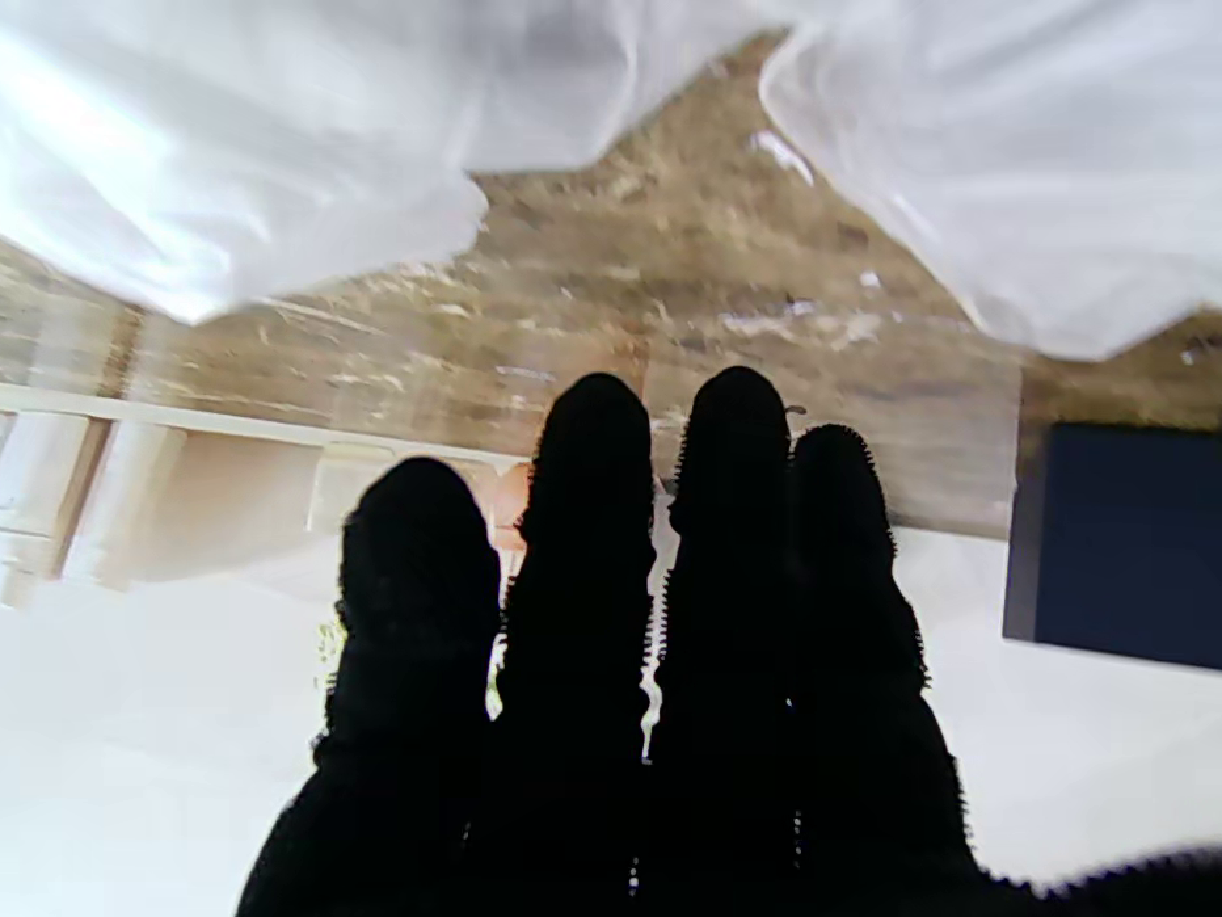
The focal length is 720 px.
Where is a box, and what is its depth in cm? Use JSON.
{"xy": [1153, 550], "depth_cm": 22.6}
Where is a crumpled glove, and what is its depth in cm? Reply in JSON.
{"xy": [1138, 158], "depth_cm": 11.3}
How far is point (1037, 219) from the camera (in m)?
0.13
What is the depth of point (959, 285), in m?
0.16
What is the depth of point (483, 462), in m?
0.59
